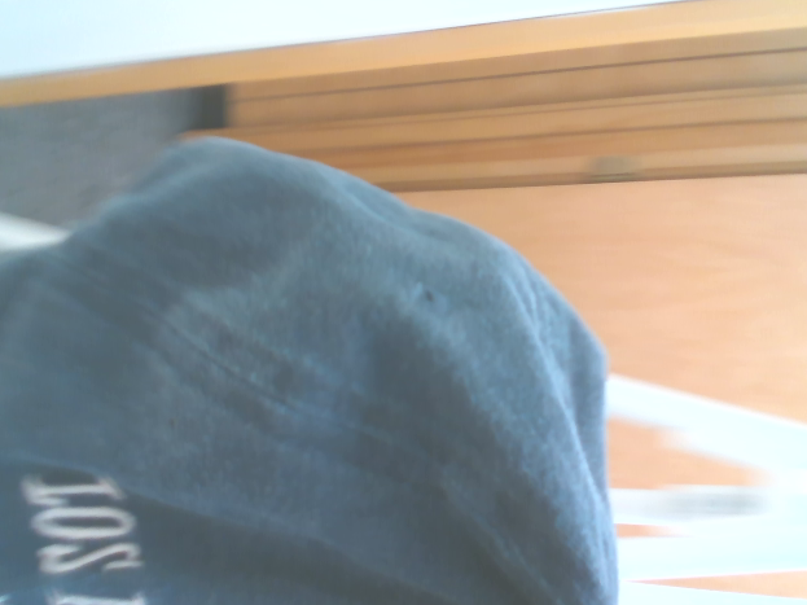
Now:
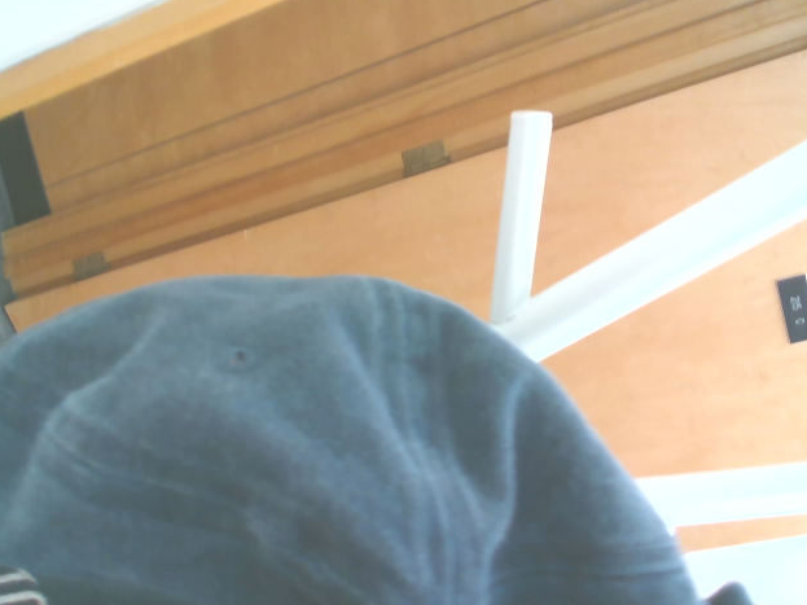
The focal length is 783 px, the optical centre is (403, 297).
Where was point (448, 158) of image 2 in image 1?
[636, 175]
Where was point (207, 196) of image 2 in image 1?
[388, 150]
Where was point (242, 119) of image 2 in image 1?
[441, 88]
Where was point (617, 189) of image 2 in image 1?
[795, 246]
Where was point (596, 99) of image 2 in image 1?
[798, 157]
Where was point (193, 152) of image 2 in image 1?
[385, 106]
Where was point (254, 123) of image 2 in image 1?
[452, 94]
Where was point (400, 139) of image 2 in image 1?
[593, 145]
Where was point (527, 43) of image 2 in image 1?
[744, 88]
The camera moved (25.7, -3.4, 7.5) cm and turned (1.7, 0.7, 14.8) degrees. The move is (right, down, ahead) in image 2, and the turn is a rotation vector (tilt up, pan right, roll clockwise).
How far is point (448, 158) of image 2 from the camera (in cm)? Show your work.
Match in image 1: (636, 175)
Lens distortion: small
Corrected for the turn = (636, 175) rotated by (-1.7, -0.7, -14.8) degrees = (589, 145)
Parallax in x = 589 − 448 = 141 px
Pixels from centre = 589 − 403 = 186 px
Depth = (focal length × move right − pixels from centre × move ahead) ÷ parallax = (783 × 25.7 − 186 × 7.5) ÷ 141 = (20123.1 − 1395) ÷ 141 = 18728.1 ÷ 141 = 132.8 cm
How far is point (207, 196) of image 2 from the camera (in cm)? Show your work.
Match in image 1: (388, 150)
Lens distortion: small
Corrected for the turn = (388, 150) rotated by (-1.7, -0.7, -14.8) degrees = (345, 183)
Parallax in x = 345 − 207 = 138 px
Pixels from centre = 345 − 403 = -58 px
Depth = (focal length × move right − pixels from centre × move ahead) ÷ parallax = (783 × 25.7 − (-58) × 7.5) ÷ 138 = (20123.1 − (-435)) ÷ 138 = 20558.1 ÷ 138 = 149.0 cm
